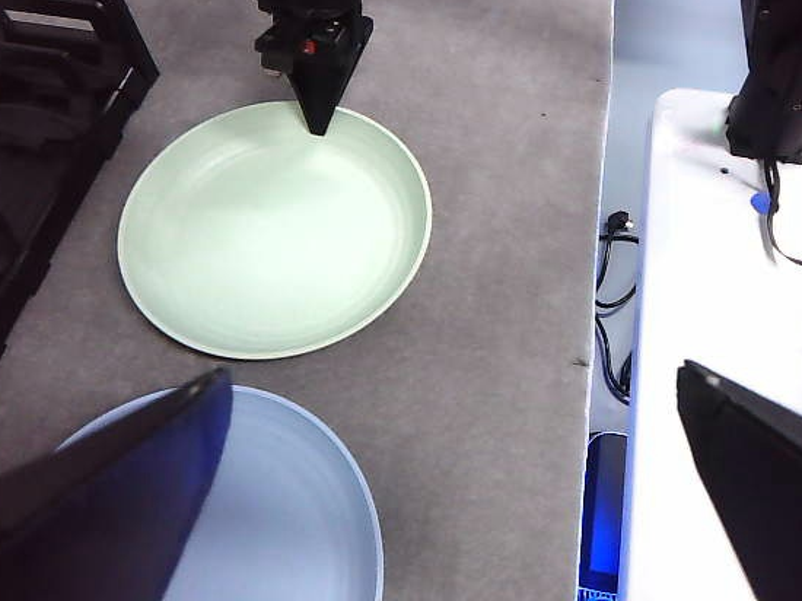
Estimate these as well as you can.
nearer to end effector the green plate located at column 271, row 237 vs the blue plate located at column 292, row 515: blue plate
